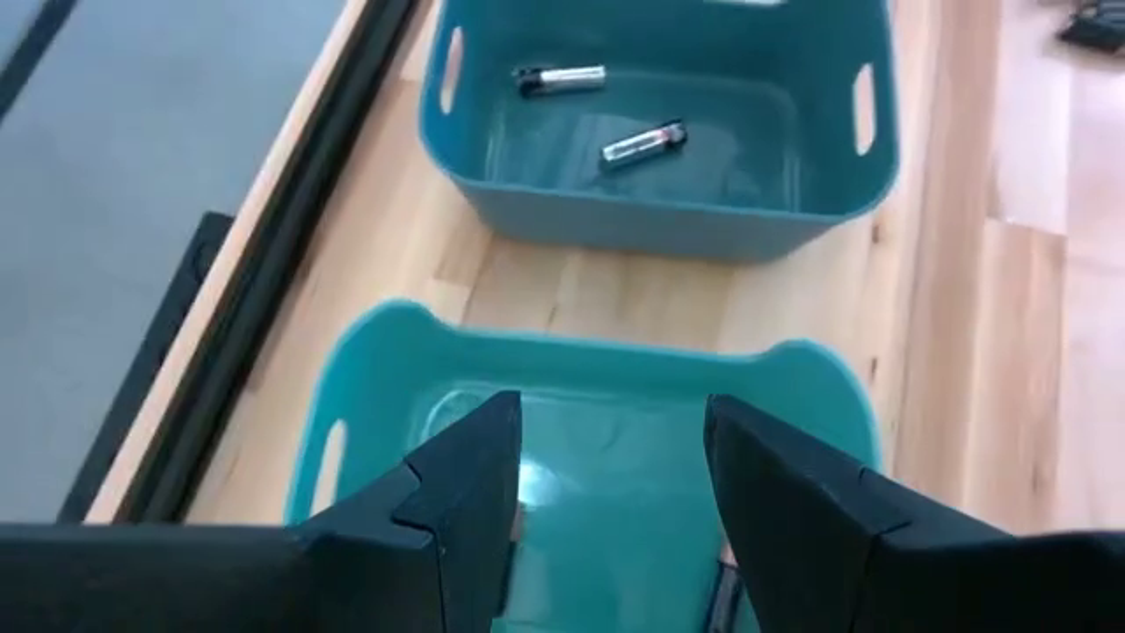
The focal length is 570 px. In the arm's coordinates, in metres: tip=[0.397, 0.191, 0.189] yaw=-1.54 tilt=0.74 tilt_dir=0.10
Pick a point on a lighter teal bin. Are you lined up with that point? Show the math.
Lighter teal bin: at (619, 544)
Going straight down, the gripper lands at: (615, 502)
Error right in the picture ~ 0.001 m
Error up in the picture ~ -0.019 m
Picture right, in the arm's axes = (cos(yaw), sin(yaw)) = (cos(-1.54), sin(-1.54)) = (0.031, -1.000)
Picture up, in the arm's axes = (-sin(yaw), cos(yaw)) = (1.000, 0.031)
Move = error right * picture right + error up * picture up = 0.001 * (0.031, -1.000) + (-0.019) * (1.000, 0.031) = (-0.019, -0.002) m
Goal = tip + move = (0.397, 0.191) + (-0.019, -0.002) = (0.378, 0.189) m
Length of the move = sqrt((-0.019)**2 + (-0.002)**2) = 0.019 m
Lined up (within 0.02 m)? 0.019 < 0.02, so yes
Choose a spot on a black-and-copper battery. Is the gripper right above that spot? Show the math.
Black-and-copper battery: at (658, 141)
Going straight down, the gripper lands at: (615, 502)
Error right in the picture ~ 0.030 m
Error up in the picture ~ 0.189 m
Picture right, in the arm's axes = (cos(yaw), sin(yaw)) = (cos(-1.54), sin(-1.54)) = (0.031, -1.000)
Picture up, in the arm's axes = (-sin(yaw), cos(yaw)) = (1.000, 0.031)
Move = error right * picture right + error up * picture up = 0.030 * (0.031, -1.000) + 0.189 * (1.000, 0.031) = (0.190, -0.024) m
Goal = tip + move = (0.397, 0.191) + (0.190, -0.024) = (0.587, 0.167) m
Length of the move = sqrt(0.190**2 + (-0.024)**2) = 0.192 m
Lined up (within 0.02 m)? 0.192 >= 0.02, so no
